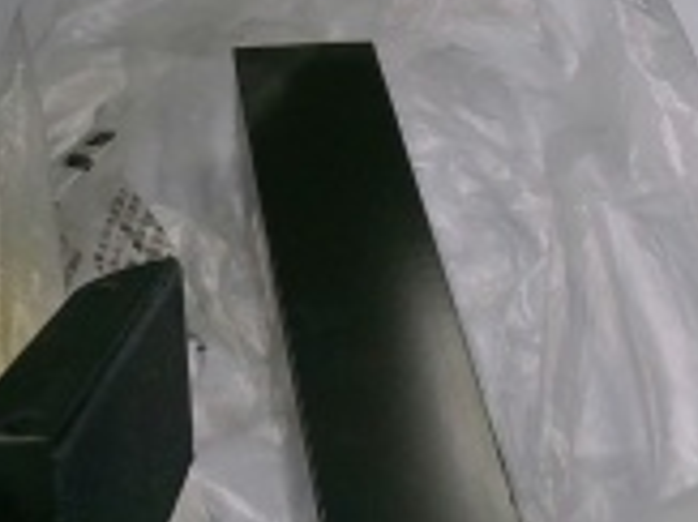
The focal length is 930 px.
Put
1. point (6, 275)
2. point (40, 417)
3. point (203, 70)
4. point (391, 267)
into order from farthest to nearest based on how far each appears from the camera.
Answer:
point (203, 70), point (391, 267), point (6, 275), point (40, 417)

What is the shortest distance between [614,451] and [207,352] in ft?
0.430

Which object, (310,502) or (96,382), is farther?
(310,502)

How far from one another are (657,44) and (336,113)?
0.320 feet

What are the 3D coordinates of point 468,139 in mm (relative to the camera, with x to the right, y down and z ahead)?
(47, -47, 357)

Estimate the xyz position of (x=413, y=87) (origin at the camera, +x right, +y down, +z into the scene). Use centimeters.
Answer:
(2.6, -7.0, 37.2)

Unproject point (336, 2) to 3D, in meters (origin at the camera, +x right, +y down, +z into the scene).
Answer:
(-0.004, -0.092, 0.330)

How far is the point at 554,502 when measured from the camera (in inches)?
10.83

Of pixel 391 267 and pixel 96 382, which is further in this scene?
pixel 391 267

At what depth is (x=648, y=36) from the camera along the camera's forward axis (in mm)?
264

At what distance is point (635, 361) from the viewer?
11.97 inches

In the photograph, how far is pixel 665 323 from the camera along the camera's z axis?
1.020 ft

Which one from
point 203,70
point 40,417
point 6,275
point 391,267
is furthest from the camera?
point 203,70

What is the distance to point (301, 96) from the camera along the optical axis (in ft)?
0.964

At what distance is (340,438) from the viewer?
227mm

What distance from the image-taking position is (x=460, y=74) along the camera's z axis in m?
0.377

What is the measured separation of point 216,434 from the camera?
0.928 feet

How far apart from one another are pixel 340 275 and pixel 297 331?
2.1 cm

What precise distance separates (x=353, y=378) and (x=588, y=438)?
0.094 meters

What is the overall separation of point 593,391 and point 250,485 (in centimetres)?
11.3

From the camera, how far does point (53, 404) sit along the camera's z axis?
2.78 inches

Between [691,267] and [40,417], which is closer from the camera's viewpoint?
[40,417]
